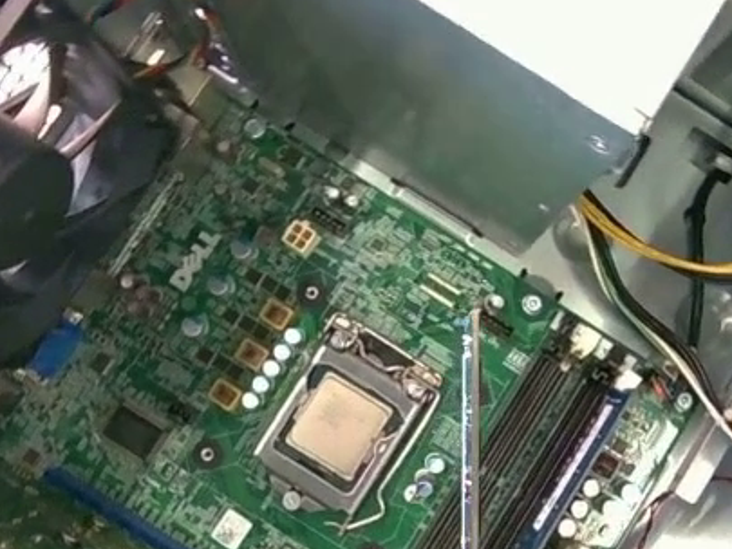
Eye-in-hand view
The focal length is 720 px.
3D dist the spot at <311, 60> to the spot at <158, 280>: 11.3 centimeters
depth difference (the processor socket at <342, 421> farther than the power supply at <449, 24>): 11.9 centimeters
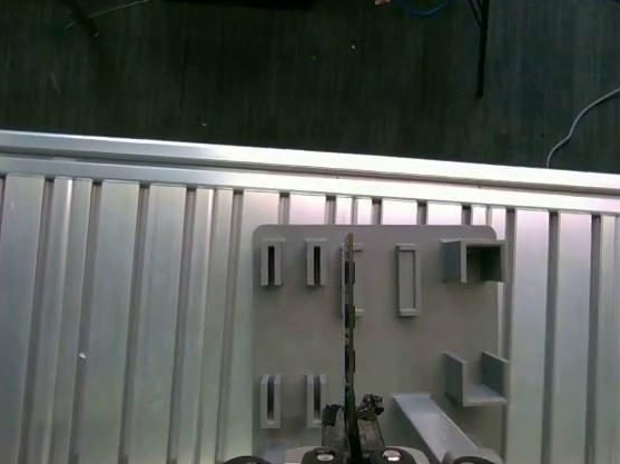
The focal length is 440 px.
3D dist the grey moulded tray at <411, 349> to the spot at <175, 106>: 103.2 centimeters
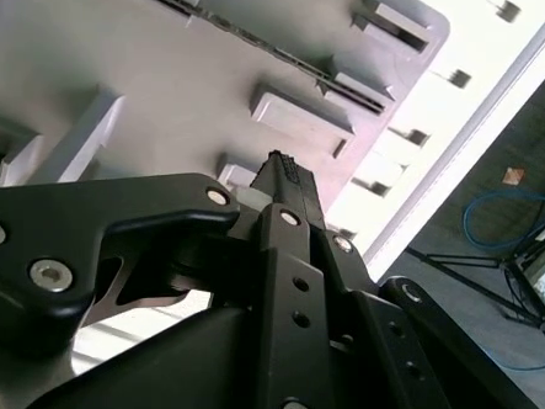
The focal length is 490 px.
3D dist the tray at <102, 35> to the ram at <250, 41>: 7.7 centimeters
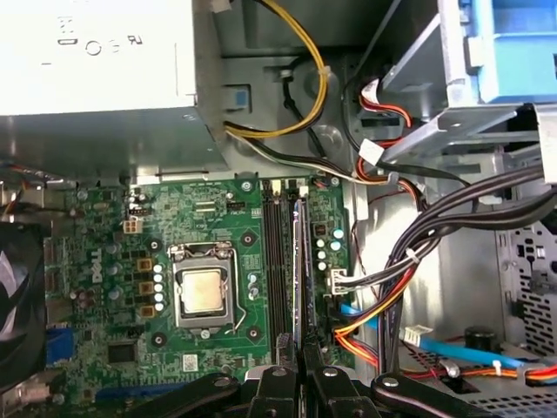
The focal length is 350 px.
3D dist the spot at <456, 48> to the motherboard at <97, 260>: 27.7 centimeters
